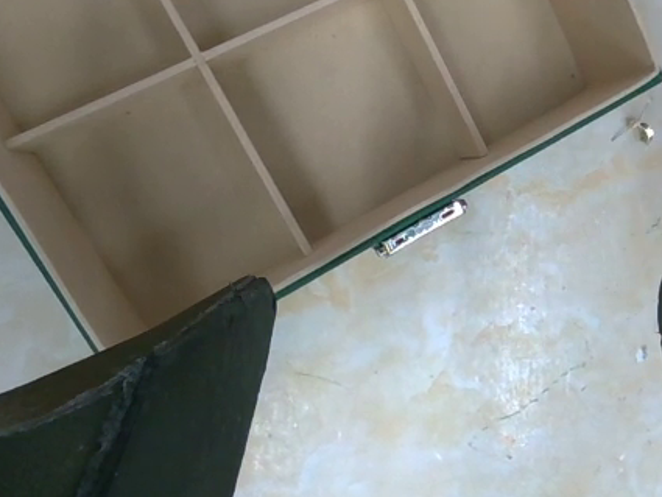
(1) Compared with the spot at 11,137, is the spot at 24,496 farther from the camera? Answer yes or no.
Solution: no
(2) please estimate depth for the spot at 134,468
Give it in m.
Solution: 0.096 m
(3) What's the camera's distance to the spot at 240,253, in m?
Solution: 0.288 m
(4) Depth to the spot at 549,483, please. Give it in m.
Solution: 0.319 m
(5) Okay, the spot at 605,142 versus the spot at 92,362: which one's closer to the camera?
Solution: the spot at 92,362
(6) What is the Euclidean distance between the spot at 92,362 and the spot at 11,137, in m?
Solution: 0.179 m
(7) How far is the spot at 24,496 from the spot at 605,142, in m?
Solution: 0.290 m
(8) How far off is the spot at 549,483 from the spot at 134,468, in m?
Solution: 0.272 m
